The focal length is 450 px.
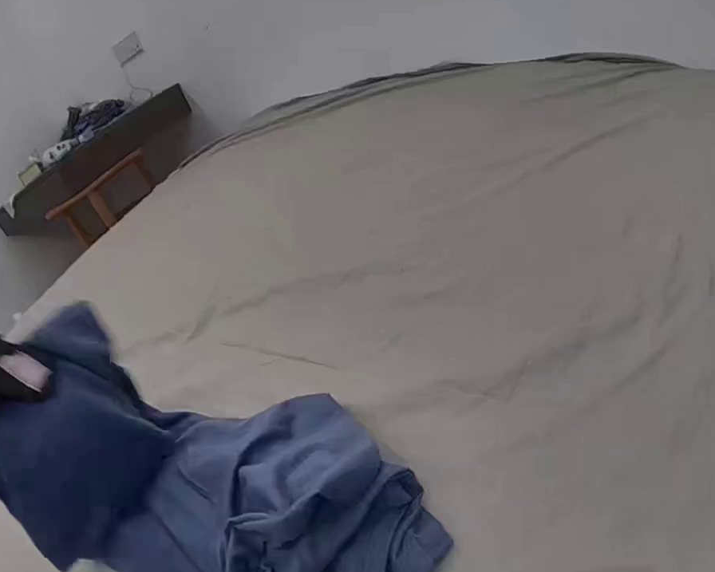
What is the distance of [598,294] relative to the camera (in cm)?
35.1

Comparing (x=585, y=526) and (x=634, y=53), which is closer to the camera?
(x=585, y=526)

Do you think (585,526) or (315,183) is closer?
(585,526)

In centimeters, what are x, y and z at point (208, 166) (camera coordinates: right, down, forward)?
(-40.8, -34.2, 121.4)

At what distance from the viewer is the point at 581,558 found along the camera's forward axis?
0.634ft

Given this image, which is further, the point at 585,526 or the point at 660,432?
the point at 660,432

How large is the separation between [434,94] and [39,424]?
1.04 metres

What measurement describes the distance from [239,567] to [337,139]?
2.855ft

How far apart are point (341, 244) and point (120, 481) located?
37.0 cm

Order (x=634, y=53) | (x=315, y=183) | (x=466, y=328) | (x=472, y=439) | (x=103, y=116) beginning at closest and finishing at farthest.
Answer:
(x=472, y=439)
(x=466, y=328)
(x=315, y=183)
(x=634, y=53)
(x=103, y=116)

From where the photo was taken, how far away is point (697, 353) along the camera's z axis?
0.27 metres

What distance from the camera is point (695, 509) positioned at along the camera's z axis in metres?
0.19

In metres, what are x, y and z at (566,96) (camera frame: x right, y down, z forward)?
(0.391, -0.401, 0.810)

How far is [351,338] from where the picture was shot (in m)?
0.41

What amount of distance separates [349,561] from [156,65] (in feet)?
6.52

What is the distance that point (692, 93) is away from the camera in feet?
2.34

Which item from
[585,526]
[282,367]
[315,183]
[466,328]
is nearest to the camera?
[585,526]

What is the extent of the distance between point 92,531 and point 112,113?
6.409ft

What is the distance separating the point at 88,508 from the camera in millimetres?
250

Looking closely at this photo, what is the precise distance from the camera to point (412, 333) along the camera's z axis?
15.35 inches

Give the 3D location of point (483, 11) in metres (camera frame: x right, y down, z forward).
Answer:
(0.312, -0.786, 1.117)

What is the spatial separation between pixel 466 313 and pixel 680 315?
0.598 ft

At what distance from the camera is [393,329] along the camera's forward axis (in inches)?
15.84
